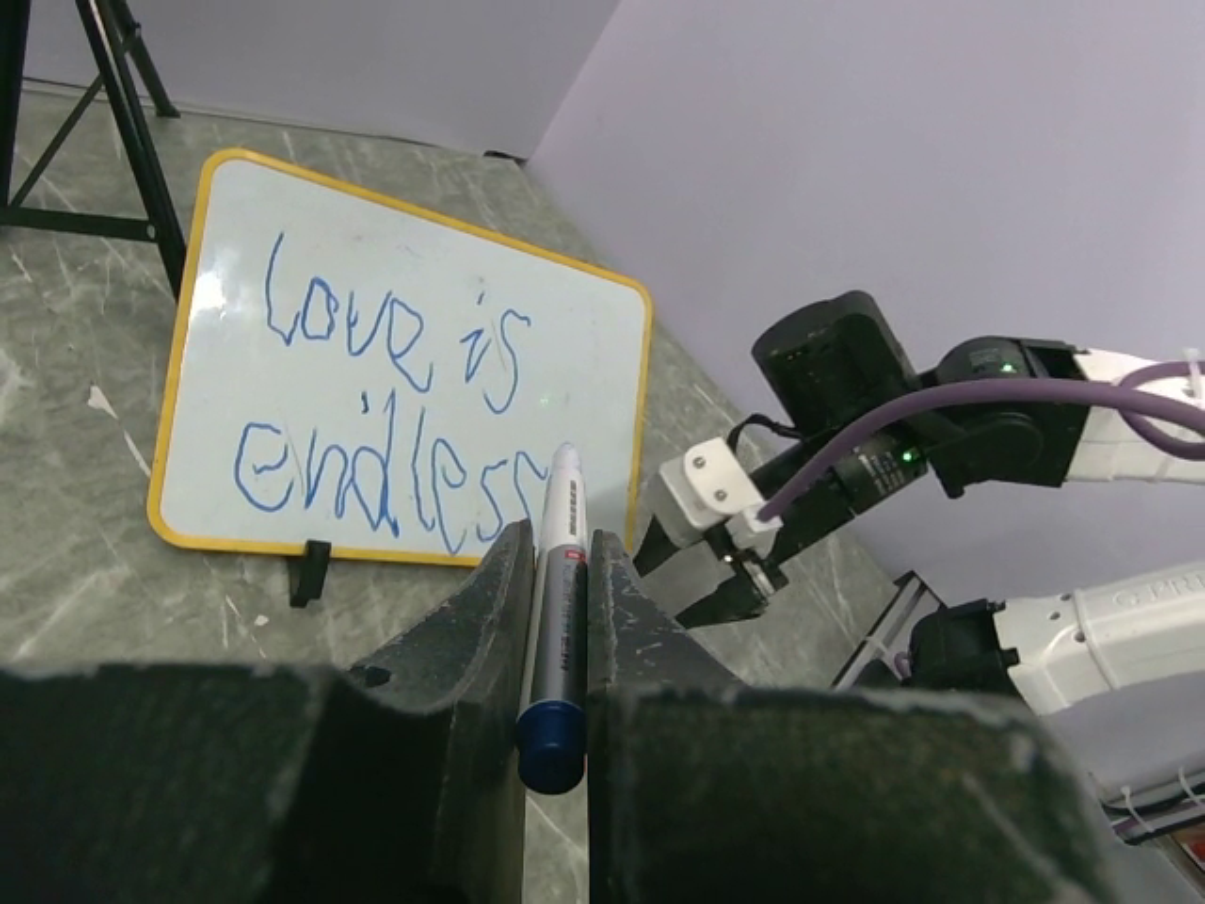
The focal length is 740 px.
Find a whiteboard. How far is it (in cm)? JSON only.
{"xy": [386, 366], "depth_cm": 43.2}
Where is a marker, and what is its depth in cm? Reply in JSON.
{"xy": [550, 729], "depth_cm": 9.3}
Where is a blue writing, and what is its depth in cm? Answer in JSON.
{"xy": [253, 428], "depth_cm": 38.8}
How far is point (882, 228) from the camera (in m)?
0.757
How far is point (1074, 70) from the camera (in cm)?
63.6
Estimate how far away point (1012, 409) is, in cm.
37.4
